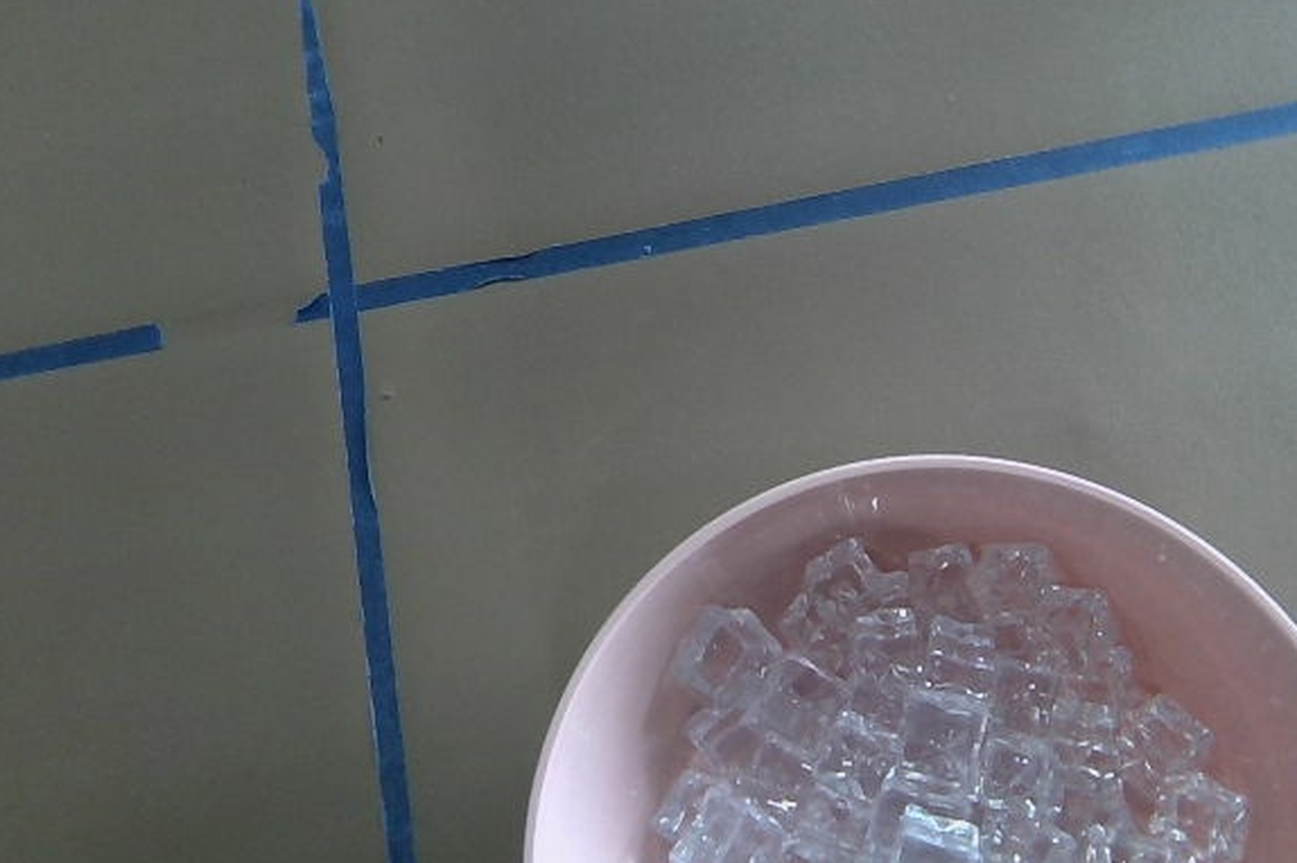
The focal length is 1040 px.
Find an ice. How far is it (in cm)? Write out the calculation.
Position in the image: (726, 651)
Edge pixels: (696, 692), (754, 613)
Size in the image = √((754 − 696)² + (692 − 613)²) = 98 px
Physical size ≈ 2.9 cm
Depth = focal length × physical size / size in the image = 1040 × 2.9 / 98 = 30.8 cm
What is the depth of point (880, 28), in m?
0.37
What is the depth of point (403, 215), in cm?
38.3
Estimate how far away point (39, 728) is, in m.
0.38
